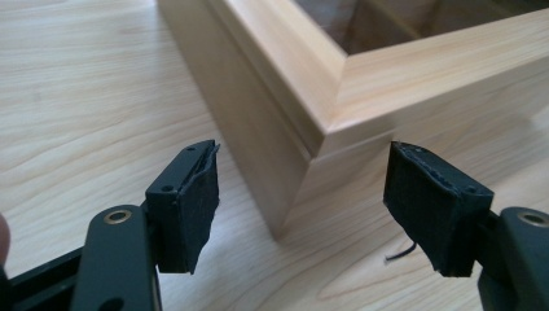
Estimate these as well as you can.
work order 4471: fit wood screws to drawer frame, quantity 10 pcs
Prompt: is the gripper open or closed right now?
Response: it's open

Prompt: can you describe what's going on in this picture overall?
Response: a wooden box or frame with mitred corners sits on a pale wood-grain surface, with one corner pointing toward the camera. two black gripper fingers reach in from the left and right, on either side of that corner.

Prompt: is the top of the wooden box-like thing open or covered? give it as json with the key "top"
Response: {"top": "open"}

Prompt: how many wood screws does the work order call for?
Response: 10 pcs

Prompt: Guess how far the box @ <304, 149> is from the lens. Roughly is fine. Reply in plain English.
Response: By my estimate, the box @ <304, 149> is 87 millimeters from the camera.

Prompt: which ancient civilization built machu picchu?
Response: the inca

